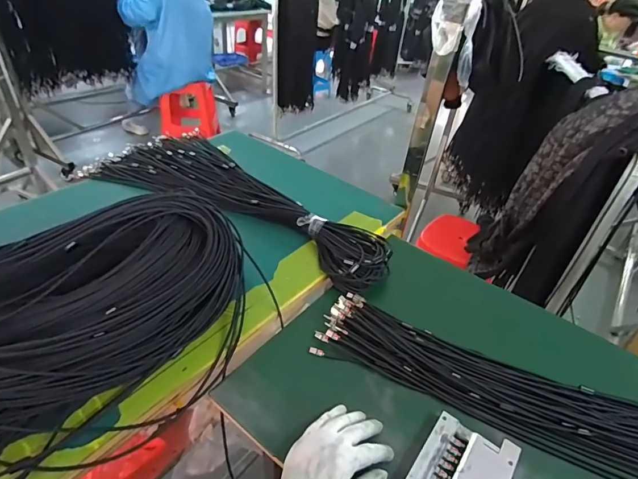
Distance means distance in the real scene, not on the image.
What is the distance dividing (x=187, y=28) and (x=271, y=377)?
2.243m

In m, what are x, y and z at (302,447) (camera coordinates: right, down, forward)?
(-0.019, 0.248, 0.463)

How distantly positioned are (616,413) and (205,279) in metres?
0.612

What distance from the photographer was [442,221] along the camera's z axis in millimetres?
1453

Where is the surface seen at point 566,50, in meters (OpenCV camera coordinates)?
(0.893, -0.678, 1.385)

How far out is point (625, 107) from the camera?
0.797 metres

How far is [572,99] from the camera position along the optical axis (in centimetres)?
110.3

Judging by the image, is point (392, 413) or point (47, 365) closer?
point (47, 365)

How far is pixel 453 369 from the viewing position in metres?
0.569

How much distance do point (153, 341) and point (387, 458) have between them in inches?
13.22

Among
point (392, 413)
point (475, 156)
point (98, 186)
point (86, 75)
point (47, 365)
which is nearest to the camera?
point (47, 365)

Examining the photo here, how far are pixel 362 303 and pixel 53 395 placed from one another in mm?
447

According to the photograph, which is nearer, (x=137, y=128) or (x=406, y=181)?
(x=406, y=181)

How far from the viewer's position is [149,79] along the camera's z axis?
2.287m

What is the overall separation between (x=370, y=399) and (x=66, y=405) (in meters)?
0.386

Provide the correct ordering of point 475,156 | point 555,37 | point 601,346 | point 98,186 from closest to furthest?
point 601,346, point 98,186, point 555,37, point 475,156

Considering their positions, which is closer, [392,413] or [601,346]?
[392,413]

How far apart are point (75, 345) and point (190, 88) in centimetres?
230.1

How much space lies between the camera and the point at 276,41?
2180mm

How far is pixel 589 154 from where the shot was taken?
844mm

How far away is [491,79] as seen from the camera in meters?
1.279

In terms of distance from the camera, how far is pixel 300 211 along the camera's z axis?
2.679 ft

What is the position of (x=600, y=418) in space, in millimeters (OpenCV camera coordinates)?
(388, 248, 529)
